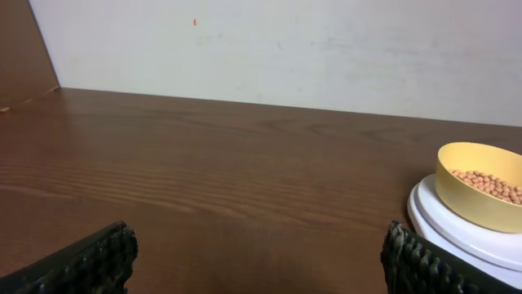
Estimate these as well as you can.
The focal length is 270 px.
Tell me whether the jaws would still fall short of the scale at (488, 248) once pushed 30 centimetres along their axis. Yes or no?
no
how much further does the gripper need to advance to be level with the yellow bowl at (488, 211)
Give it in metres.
0.131 metres in the pointing direction.
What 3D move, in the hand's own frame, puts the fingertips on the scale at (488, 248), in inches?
Measured from the fingertips in the end effector's frame, the scale at (488, 248) lies 8.5 inches right, 5.0 inches down and 4.5 inches forward.
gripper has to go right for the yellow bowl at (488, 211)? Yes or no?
yes
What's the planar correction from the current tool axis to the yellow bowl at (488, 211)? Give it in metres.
Move the gripper 0.219 metres right and 0.097 metres down.
